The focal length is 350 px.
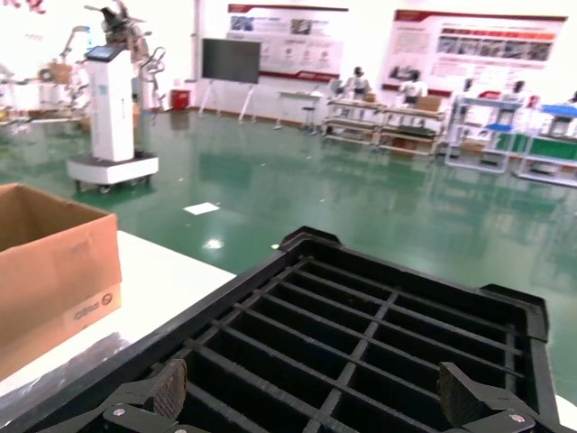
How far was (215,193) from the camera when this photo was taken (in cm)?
334.1

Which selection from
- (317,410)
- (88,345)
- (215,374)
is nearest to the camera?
(317,410)

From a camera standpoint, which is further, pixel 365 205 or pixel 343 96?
pixel 343 96

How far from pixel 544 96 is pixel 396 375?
6389mm

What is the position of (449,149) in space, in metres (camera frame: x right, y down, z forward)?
(2.501, -1.094, 5.532)

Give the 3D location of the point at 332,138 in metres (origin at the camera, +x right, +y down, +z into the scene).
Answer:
(0.768, -1.475, 6.496)

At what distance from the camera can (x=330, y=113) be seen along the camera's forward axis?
629.1cm

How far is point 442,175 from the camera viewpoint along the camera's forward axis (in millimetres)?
4920

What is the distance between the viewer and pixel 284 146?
556.0 centimetres

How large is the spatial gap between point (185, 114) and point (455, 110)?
5.241 m

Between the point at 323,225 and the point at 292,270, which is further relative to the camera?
the point at 323,225

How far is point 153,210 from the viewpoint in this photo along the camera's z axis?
282.6cm

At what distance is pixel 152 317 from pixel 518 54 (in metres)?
6.378

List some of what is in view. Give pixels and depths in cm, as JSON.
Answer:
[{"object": "box", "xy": [54, 271], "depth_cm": 45.7}, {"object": "ribs", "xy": [361, 335], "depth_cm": 38.4}]

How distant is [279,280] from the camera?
0.473 meters

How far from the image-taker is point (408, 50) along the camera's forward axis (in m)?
5.750

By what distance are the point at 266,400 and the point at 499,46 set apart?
21.173 ft

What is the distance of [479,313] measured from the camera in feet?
1.441
